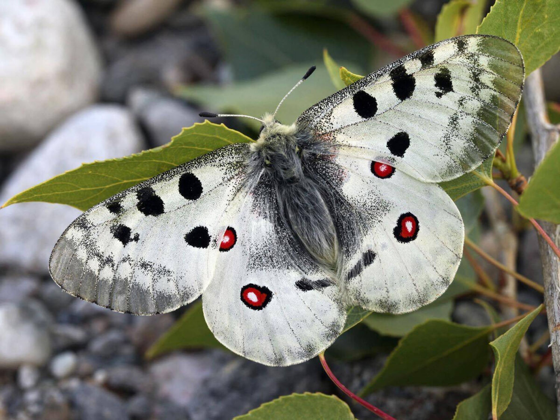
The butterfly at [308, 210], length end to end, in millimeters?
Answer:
approximately 57mm
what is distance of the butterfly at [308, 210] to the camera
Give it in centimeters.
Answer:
approximately 10.6cm
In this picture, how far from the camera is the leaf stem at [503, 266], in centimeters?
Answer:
approximately 11.5cm
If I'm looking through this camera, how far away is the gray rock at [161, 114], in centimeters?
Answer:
approximately 16.6cm
